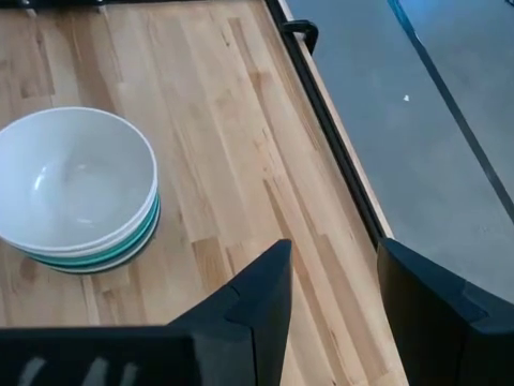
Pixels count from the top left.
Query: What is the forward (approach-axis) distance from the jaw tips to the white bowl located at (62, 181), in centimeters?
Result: around 25.7 cm
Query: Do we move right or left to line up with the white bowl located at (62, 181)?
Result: left
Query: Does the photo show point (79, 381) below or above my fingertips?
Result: below
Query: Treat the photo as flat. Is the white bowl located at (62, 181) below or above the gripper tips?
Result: above
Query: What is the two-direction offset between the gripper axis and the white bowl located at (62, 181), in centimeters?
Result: left by 27.2 cm, down by 6.2 cm
